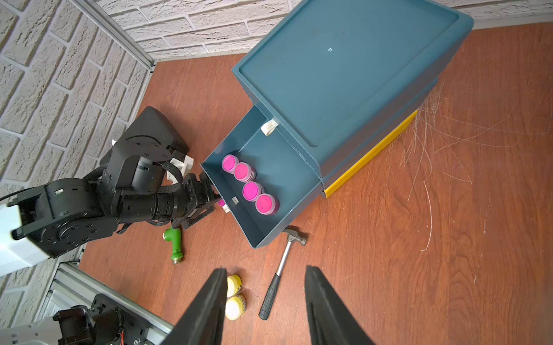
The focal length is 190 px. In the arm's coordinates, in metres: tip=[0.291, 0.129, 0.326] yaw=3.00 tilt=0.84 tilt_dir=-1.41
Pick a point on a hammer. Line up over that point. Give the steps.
Hammer: at (294, 237)
Where the gripper would land: (317, 250)
Offset right in the picture ≈ -0.041 m
Offset up in the picture ≈ 0.020 m
Picture right, in the arm's axes = (cos(yaw), sin(yaw)) = (cos(3.00), sin(3.00)) = (-0.990, 0.141)
Picture up, in the arm's axes = (-sin(yaw), cos(yaw)) = (-0.141, -0.990)
Move = offset right * picture right + offset up * picture up = -0.041 * (-0.990, 0.141) + 0.020 * (-0.141, -0.990) = (0.038, -0.026) m
Goal = tip + move = (0.291, 0.129) + (0.038, -0.026) = (0.329, 0.103) m
Length of the move = sqrt(0.038^2 + (-0.026)^2) = 0.046 m
Lined up already (within 0.02 m)? 0.046 >= 0.02, so no
